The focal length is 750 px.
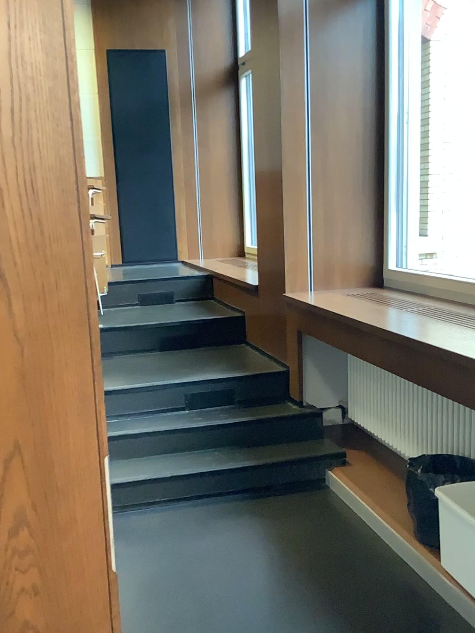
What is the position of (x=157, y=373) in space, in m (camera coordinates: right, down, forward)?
(-0.52, 0.37, 4.82)

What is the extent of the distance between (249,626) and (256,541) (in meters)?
0.69

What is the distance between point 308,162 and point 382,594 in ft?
8.28

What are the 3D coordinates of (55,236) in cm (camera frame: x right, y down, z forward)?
(-29, -13, 118)

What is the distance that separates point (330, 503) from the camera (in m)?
3.76

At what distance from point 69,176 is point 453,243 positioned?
13.2 ft

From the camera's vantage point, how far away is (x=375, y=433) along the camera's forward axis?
4295mm

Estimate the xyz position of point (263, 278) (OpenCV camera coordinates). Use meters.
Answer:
(0.16, -0.23, 4.62)

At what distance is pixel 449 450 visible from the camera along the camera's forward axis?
3369 millimetres

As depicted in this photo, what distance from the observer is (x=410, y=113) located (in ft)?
14.7

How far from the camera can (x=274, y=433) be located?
13.7 feet

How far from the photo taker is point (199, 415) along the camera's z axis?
4.32m

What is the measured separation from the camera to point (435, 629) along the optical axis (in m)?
2.61

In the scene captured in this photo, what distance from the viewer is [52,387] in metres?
1.23

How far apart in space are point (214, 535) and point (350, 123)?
2496mm

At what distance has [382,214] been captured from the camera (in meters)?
4.54

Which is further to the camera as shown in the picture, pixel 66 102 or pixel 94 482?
pixel 94 482

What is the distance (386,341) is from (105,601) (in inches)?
82.9

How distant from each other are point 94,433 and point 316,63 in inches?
141
